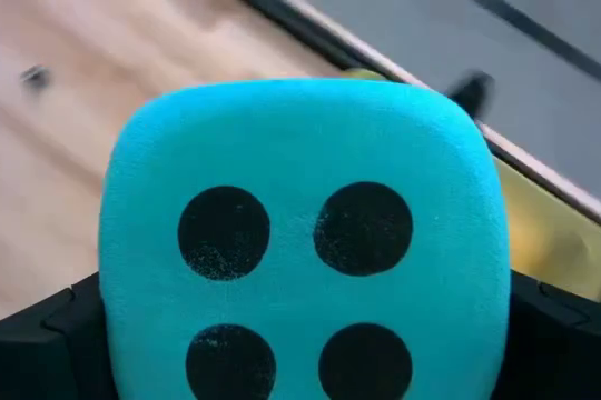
distance from fingertips to the teal die at (302, 240)?
Options: 0.044m | 0.071m
Answer:
0.044m
